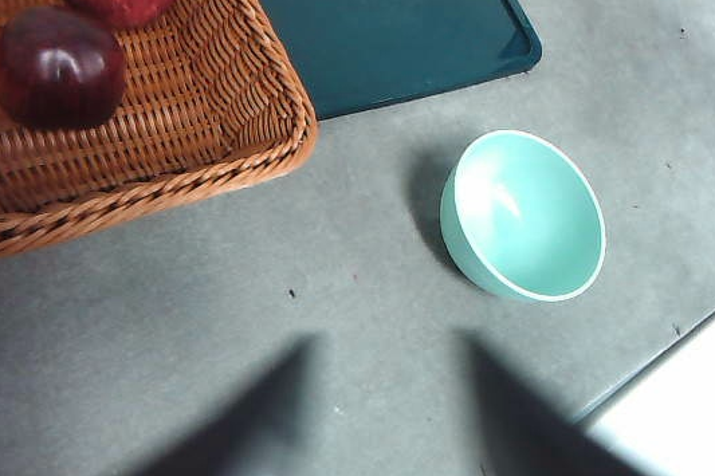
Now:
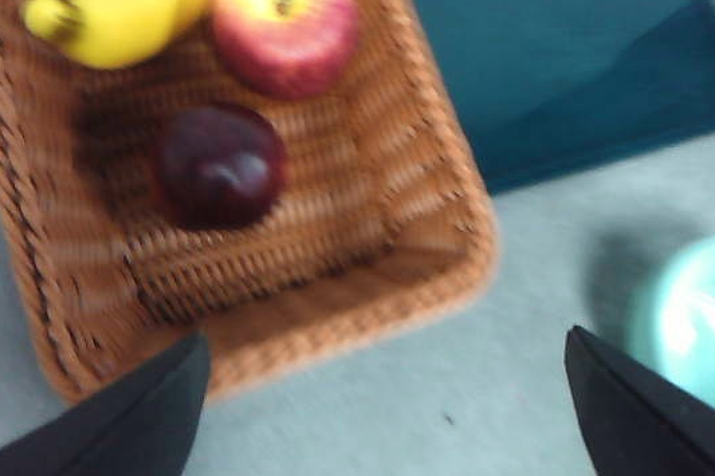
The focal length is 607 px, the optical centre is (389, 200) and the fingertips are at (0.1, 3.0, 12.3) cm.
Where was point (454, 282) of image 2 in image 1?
[278, 151]
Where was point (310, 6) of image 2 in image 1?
out of view
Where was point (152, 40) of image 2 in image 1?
out of view
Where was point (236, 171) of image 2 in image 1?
[77, 58]
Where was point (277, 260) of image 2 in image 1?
[123, 160]
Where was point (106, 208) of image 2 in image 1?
out of view
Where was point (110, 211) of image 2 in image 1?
out of view
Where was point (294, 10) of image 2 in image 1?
out of view
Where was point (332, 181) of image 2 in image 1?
[171, 97]
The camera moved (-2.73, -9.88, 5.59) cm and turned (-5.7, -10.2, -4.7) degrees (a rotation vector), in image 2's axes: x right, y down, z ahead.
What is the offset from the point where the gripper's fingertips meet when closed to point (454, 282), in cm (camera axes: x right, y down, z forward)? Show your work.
In image 1: (278, 151)
Lens distortion: small
Corrected for the turn = (278, 151) rotated by (5.7, 10.2, 4.7) degrees = (393, 86)
Parallax in y = 86 − 282 = -196 px
Pixels from centre = 86 − 200 = -114 px
Depth = (focal length × move down − pixels from centre × move ahead) / parallax = (607 × (-9.88) − (-114) × 5.59) / (-196) = (-5997.16 − (-637.26)) / (-196) = -5359.9 / (-196) = 27.3 cm
Right of the camera = (x − centre x) × depth / focal length = (454 − 389) × 27.3 / 607 = 2.9 cm
Down from the camera = (y − centre y) × depth / focal length = (282 − 200) × 27.3 / 607 = 3.7 cm
Offset = (right, down, depth) − fingertips = (2.9, 3.7, 27.3) − (0.1, 3.0, 12.3) = (2.8, 0.7, 15.0) cm
Between the fingers? no
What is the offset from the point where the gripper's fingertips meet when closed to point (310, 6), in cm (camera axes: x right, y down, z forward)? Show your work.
In image 1: out of view, so can't triangulate
Estimated depth ≈ 27.5 cm
Right of the camera = (x − centre x) × depth / focal length = (310 − 389) × 27.5 / 607 = -3.6 cm
Down from the camera = (y − centre y) × depth / focal length = (6 − 200) × 27.5 / 607 = -8.8 cm
Offset = (right, down, depth) − fingertips = (-3.6, -8.8, 27.5) − (0.1, 3.0, 12.3) = (-3.7, -11.8, 15.2) cm
Between the fingers? no
